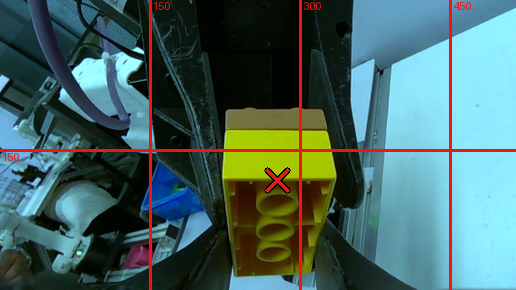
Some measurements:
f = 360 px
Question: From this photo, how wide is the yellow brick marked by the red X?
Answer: 3.1 centimetres

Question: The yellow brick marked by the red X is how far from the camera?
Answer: 10.0 centimetres

